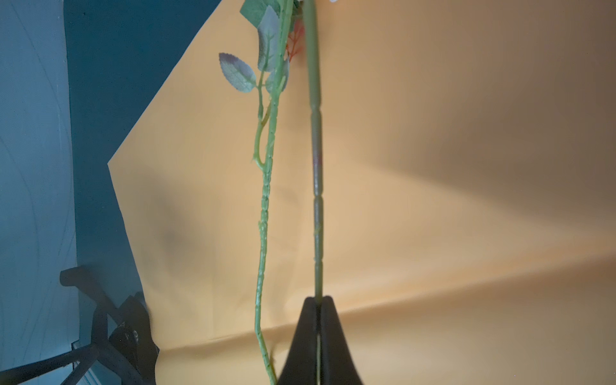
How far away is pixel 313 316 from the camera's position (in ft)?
0.276

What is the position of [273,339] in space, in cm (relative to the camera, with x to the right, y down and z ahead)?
(-3.7, 13.8, 20.8)

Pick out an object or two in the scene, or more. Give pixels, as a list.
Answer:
- thin flower stem (318, 217)

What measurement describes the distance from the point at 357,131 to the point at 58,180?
0.630 meters

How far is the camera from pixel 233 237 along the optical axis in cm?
22.2

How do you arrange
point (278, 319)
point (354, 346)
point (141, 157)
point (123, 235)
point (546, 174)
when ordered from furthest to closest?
point (123, 235) > point (141, 157) > point (278, 319) > point (354, 346) > point (546, 174)

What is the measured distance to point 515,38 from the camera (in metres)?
0.111

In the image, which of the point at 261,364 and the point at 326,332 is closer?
the point at 326,332

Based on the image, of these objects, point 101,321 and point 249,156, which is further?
point 101,321

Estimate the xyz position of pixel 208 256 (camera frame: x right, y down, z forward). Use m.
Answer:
(-0.118, 0.073, 0.245)

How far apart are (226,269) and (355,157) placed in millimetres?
179

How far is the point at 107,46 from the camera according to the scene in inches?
13.15

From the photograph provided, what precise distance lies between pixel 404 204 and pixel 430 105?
0.194ft

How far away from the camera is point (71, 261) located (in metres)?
0.480

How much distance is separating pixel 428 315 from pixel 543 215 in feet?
0.273

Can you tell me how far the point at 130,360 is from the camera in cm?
33.3

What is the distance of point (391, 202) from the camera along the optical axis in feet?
0.476

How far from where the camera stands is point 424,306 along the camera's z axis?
0.462 ft
